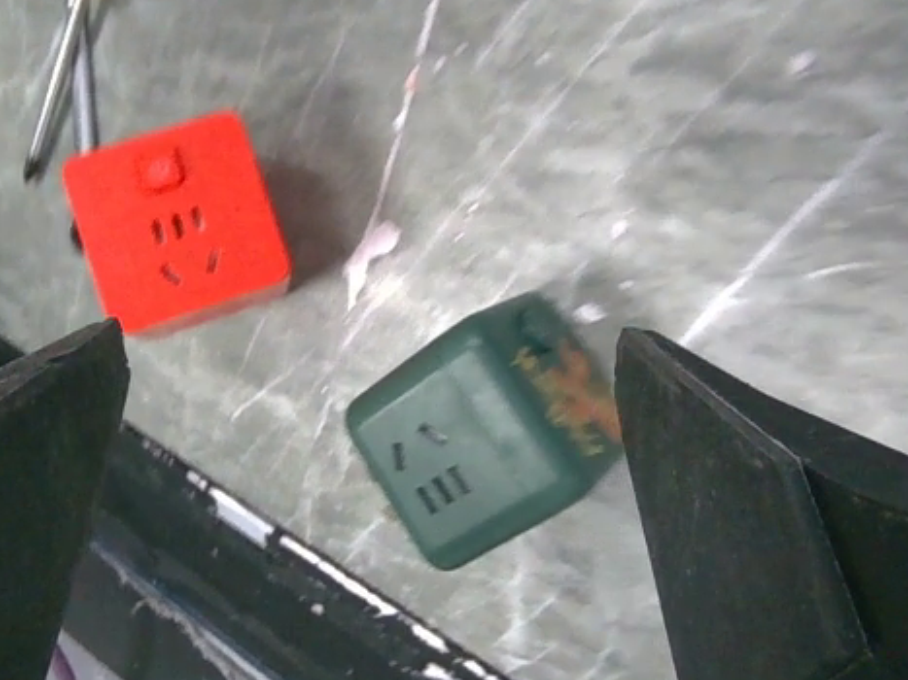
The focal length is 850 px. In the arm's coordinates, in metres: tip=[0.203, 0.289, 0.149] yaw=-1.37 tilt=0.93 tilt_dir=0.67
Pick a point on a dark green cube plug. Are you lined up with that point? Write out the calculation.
Dark green cube plug: pixel (483, 428)
Where the gripper would land if lowered straight down: (610, 273)
Error right in the picture: about -0.016 m
Error up in the picture: about -0.038 m
Picture right, in the arm's axes = (cos(yaw), sin(yaw)) = (cos(-1.37), sin(-1.37)) = (0.199, -0.980)
Picture up, in the arm's axes = (-sin(yaw), cos(yaw)) = (0.980, 0.199)
Move = error right * picture right + error up * picture up = -0.016 * (0.199, -0.980) + (-0.038) * (0.980, 0.199) = (-0.040, 0.008) m
Goal = tip + move = (0.203, 0.289) + (-0.040, 0.008) = (0.163, 0.297) m
Distance to move = sqrt((-0.040)^2 + 0.008^2) = 0.041 m
Lined up (within 0.02 m)? 0.041 >= 0.02, so no
